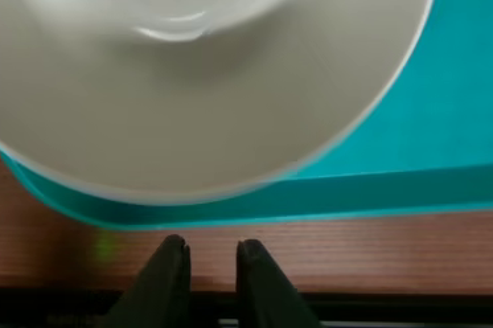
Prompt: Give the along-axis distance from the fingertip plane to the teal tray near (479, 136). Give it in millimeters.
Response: Something like 91 millimeters.

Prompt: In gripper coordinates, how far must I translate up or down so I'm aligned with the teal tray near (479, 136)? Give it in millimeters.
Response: It's 23 millimeters down.

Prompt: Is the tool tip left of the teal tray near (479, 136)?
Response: yes

